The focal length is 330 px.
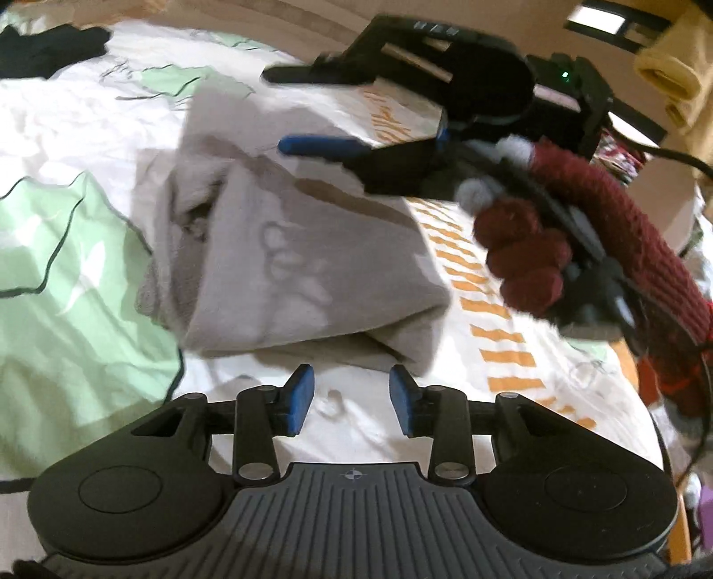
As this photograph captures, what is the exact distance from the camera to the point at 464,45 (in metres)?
0.098

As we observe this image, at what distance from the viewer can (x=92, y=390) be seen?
0.122 meters

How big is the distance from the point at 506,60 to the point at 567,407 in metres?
0.366

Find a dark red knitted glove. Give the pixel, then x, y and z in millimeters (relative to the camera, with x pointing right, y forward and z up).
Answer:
(526, 254), at (72, 122, 18)

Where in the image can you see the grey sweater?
(290,250)

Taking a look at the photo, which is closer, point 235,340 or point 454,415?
point 454,415

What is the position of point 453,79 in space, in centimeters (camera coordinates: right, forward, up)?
(4.4, 11.6, 9.5)

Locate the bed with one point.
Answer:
(67, 276)

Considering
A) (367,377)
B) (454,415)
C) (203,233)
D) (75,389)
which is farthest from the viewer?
(367,377)

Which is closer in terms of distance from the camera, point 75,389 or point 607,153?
point 75,389

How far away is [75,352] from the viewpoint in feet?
0.419

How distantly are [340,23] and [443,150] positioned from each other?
4.074ft

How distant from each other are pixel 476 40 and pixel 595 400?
43.2 centimetres

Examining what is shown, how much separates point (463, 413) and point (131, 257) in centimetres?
21.1

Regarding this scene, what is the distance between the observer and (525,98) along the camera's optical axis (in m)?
0.110

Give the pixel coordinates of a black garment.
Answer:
(49, 47)

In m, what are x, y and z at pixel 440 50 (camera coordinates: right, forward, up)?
(0.036, 0.103, 0.102)

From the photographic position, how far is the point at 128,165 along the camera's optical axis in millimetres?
235

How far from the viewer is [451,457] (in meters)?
0.064

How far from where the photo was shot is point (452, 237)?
444 millimetres

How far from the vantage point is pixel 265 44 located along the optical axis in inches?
27.99
